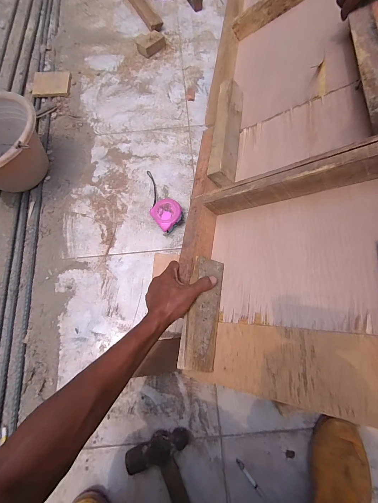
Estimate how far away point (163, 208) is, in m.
0.683
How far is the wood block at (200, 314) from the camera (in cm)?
45.3
